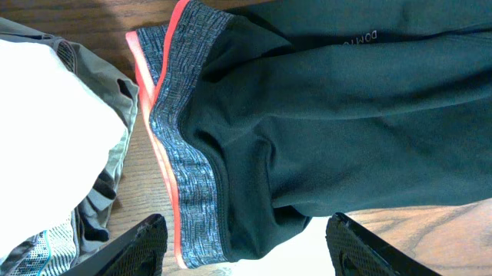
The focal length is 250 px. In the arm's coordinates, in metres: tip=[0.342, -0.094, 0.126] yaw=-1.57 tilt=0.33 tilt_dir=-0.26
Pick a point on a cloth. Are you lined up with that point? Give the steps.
Cloth: at (317, 100)
Where the gripper would land: (234, 159)
Error right in the image ≈ 0.068 m
Error up in the image ≈ 0.049 m
Image right, in the arm's axes = (cos(yaw), sin(yaw)) = (cos(-1.57), sin(-1.57)) = (0.001, -1.000)
Image up, in the arm's axes = (-sin(yaw), cos(yaw)) = (1.000, 0.001)
Move = error right × image right + error up × image up = 0.068 × (0.001, -1.000) + 0.049 × (1.000, 0.001) = (0.049, -0.068) m
Target = tip + move = (0.342, -0.094) + (0.049, -0.068) = (0.391, -0.162) m
Distance to move = √(0.049² + (-0.068)²) = 0.084 m
Lined up (within 0.02 m)? 0.084 ≥ 0.02, so no
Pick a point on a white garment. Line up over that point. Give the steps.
White garment: at (62, 129)
Where the gripper would land: (234, 159)
Error right in the image ≈ -0.096 m
Error up in the image ≈ 0.031 m
Image right, in the arm's axes = (cos(yaw), sin(yaw)) = (cos(-1.57), sin(-1.57)) = (0.001, -1.000)
Image up, in the arm's axes = (-sin(yaw), cos(yaw)) = (1.000, 0.001)
Move = error right × image right + error up × image up = -0.096 × (0.001, -1.000) + 0.031 × (1.000, 0.001) = (0.031, 0.096) m
Target = tip + move = (0.342, -0.094) + (0.031, 0.096) = (0.373, 0.002) m
Distance to move = √(0.031² + 0.096²) = 0.101 m
Already lined up (within 0.02 m)? 0.101 ≥ 0.02, so no
